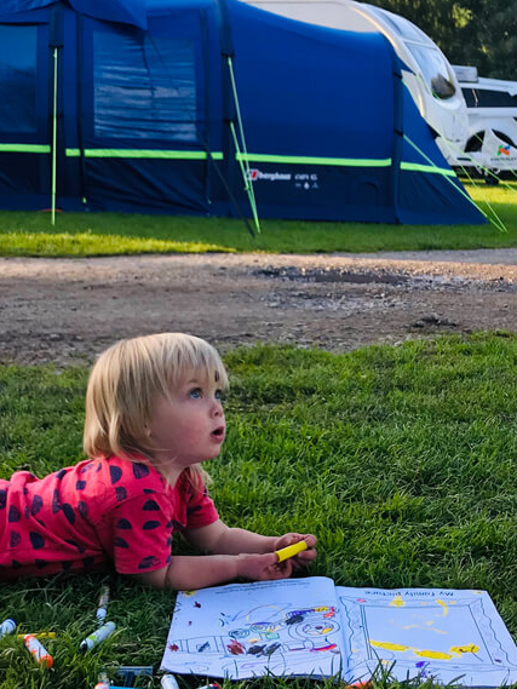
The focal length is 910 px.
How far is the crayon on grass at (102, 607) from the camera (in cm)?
211.1
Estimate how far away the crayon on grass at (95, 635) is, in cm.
197.5
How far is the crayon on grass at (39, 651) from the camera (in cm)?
189.5
